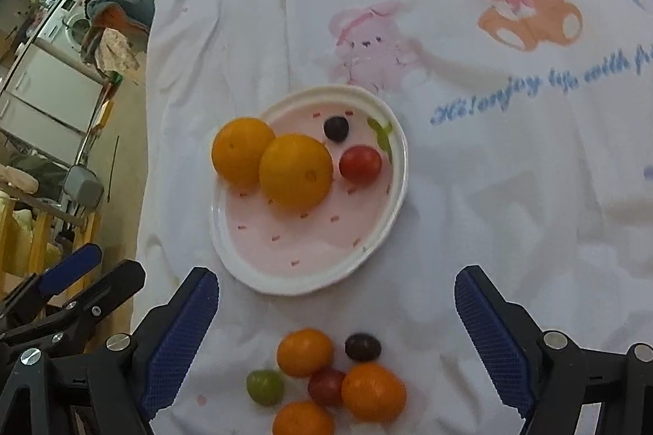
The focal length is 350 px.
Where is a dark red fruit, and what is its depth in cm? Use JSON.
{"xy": [325, 386], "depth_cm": 21.4}
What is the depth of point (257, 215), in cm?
32.5
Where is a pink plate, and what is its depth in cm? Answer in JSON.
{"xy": [293, 248], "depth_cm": 29.6}
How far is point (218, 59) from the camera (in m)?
0.447
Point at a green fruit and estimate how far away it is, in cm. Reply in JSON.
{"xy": [265, 386], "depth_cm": 23.0}
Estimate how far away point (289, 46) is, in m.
0.373
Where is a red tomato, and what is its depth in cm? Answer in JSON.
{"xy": [360, 163], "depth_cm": 27.1}
